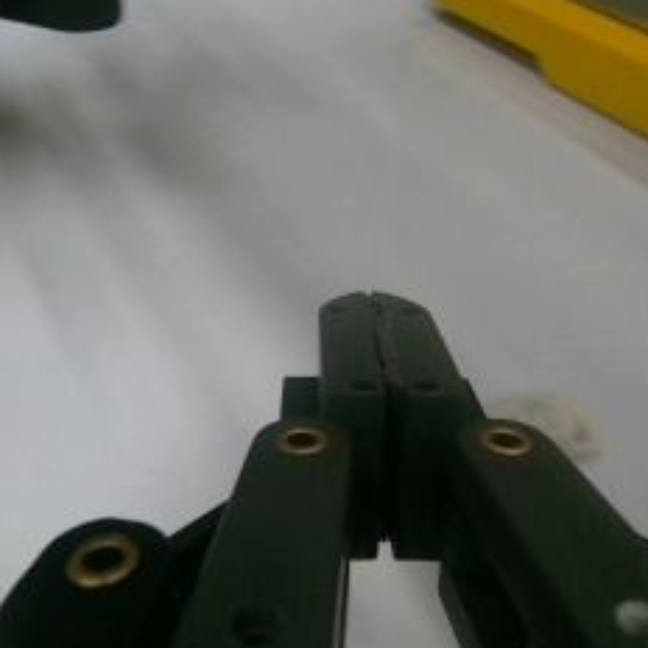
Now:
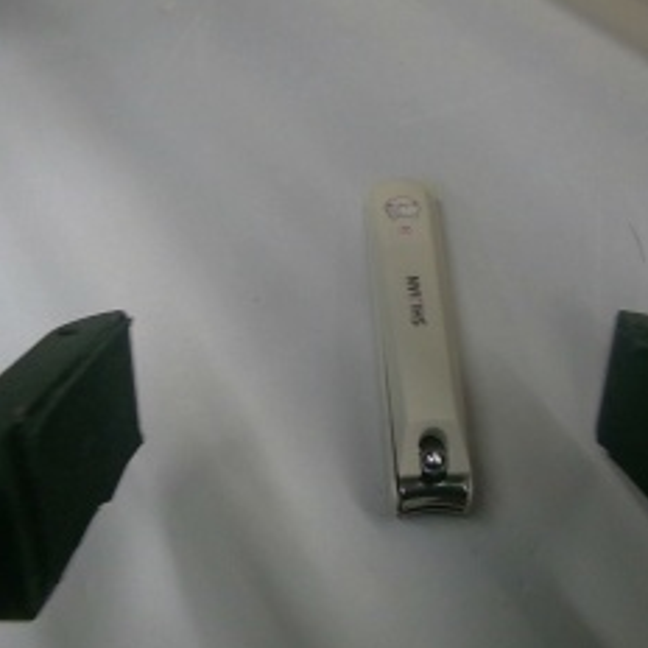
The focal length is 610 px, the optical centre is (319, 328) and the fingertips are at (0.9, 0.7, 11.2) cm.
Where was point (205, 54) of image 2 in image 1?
[389, 254]
